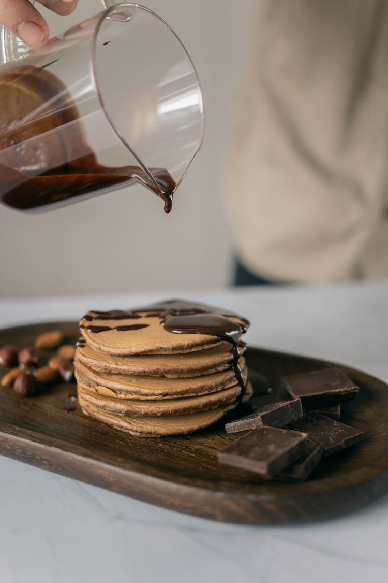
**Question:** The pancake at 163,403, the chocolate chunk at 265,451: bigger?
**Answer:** the pancake

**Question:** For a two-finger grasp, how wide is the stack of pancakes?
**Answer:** around 10.7 cm

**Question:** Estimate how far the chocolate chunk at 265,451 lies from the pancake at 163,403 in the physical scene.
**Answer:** around 8.7 cm

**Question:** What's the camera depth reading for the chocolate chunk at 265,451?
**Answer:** around 49.6 cm

